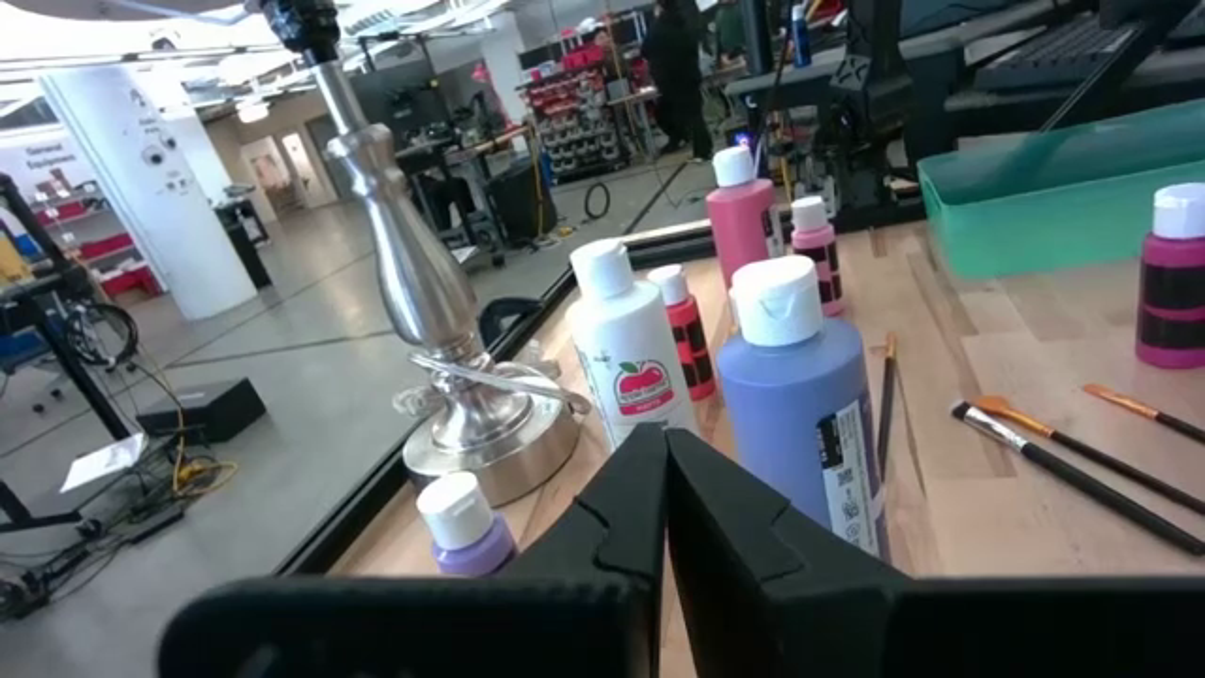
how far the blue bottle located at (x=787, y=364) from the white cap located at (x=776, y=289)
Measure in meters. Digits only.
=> 0.03
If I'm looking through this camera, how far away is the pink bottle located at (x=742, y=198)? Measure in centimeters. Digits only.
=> 45
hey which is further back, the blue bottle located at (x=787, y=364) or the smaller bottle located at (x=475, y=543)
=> smaller bottle
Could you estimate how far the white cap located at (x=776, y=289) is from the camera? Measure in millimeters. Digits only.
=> 208
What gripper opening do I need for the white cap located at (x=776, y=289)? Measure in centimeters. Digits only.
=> 3
